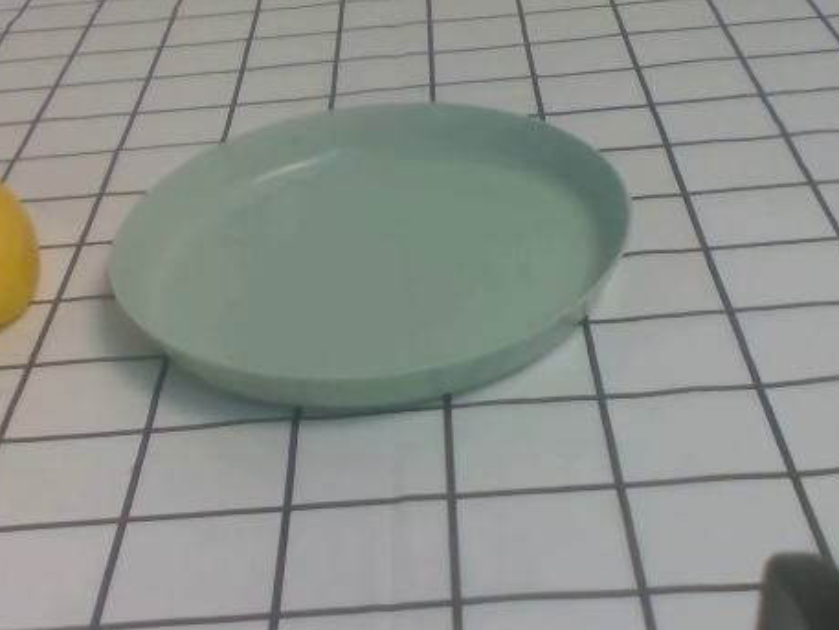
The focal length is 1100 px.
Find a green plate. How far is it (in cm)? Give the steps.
Location: (369, 254)
Endpoints: (112, 256), (617, 256)
Span in the image = 617 - 112 = 505 px
Physical span ~ 18.0 cm
Distance from the camera = focal length * physical span / span in the image = 1100 * 18.0 / 505 = 39.2 cm
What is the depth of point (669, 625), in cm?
27.6
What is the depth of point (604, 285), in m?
0.37
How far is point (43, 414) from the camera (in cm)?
35.9
